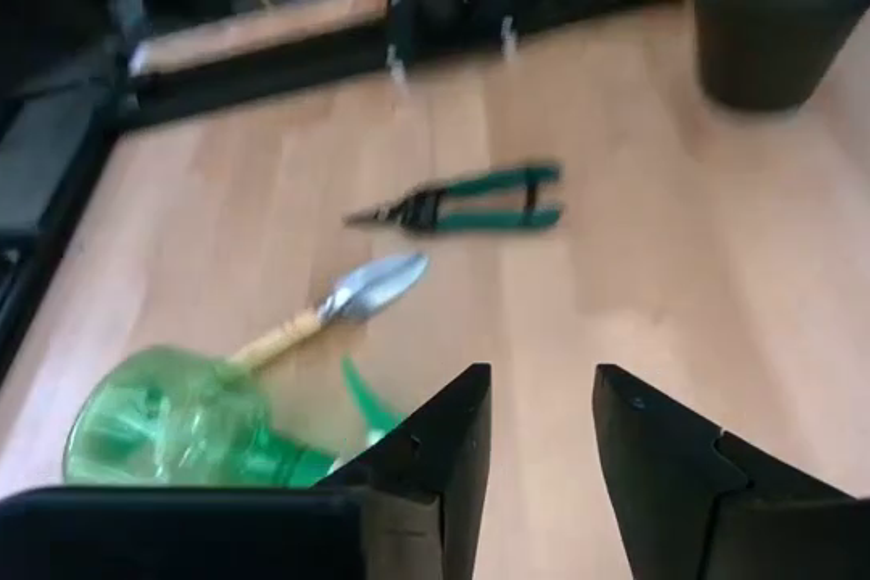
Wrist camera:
the metal blade at [379, 281] longest dimension = 8.0cm
range to the metal blade at [379, 281] = 35.8cm
